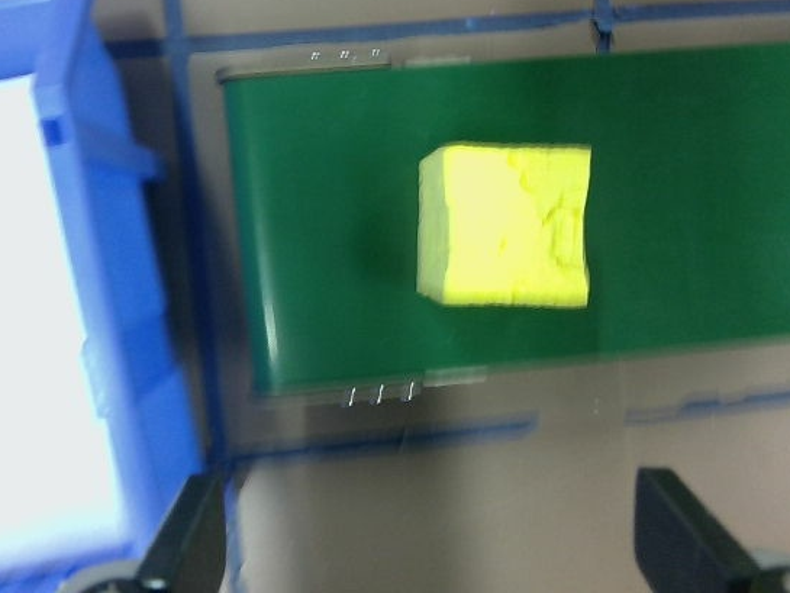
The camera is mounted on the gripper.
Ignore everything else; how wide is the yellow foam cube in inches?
3

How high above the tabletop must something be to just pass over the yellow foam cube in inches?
4

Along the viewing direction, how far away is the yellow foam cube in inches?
11

